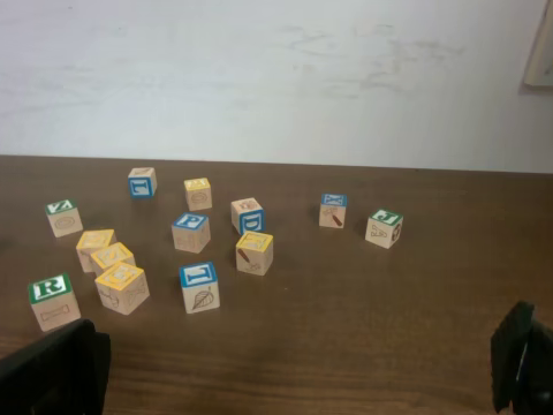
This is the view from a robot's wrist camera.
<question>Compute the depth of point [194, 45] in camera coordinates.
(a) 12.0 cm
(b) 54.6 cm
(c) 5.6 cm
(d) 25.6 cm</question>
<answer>b</answer>
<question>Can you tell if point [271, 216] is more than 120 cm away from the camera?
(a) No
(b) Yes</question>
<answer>a</answer>
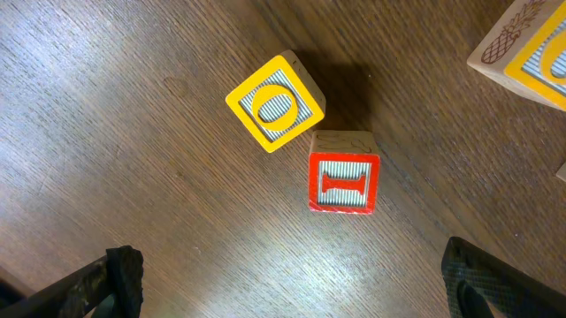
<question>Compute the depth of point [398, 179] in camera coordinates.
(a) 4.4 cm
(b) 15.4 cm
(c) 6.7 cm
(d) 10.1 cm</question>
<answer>b</answer>
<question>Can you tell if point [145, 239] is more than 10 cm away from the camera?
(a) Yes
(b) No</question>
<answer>a</answer>
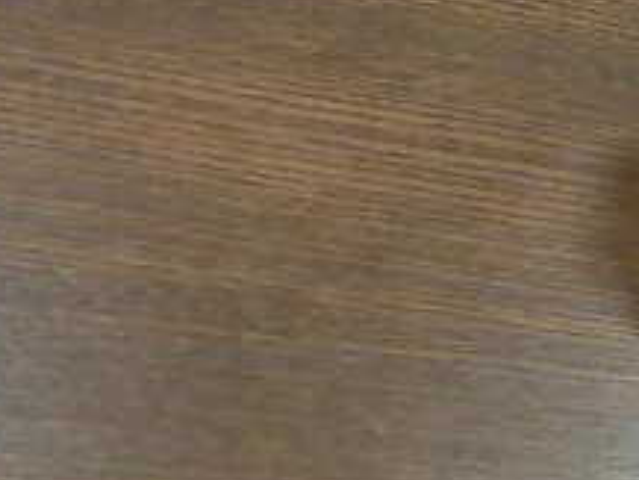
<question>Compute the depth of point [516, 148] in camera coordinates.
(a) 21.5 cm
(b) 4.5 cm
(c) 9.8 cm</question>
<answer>a</answer>
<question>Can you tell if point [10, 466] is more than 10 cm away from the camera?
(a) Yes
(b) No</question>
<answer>a</answer>
